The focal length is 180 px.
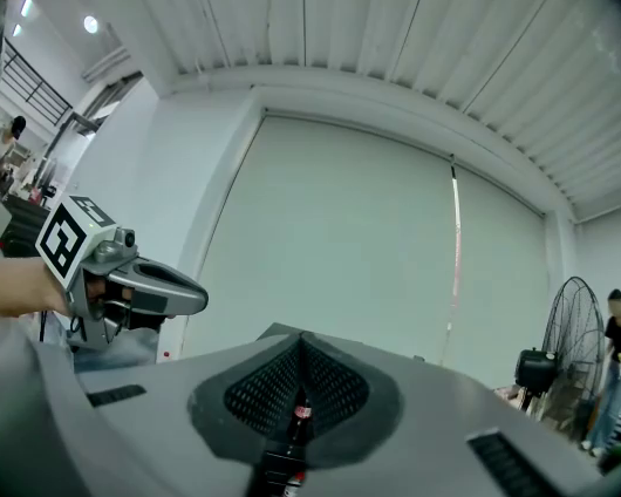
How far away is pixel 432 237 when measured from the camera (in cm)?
109.0

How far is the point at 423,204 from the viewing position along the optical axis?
1131 mm

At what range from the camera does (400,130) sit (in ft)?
3.869

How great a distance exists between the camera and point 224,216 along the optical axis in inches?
41.45

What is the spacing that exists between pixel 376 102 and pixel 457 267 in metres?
1.345

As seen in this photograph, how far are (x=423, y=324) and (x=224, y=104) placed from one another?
2157 mm

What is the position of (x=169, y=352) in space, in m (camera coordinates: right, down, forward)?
(-0.850, 0.639, 0.811)

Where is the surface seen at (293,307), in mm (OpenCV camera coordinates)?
(-94, 334, 966)

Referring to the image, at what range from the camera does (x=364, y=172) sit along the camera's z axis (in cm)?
115.0

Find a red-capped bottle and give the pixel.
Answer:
[299, 419]

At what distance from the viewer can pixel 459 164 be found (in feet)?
3.975

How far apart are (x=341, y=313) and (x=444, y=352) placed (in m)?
0.814

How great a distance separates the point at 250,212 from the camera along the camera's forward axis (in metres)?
1.062

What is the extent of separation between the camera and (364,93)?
1.012 m

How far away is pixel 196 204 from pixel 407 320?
1.435 m
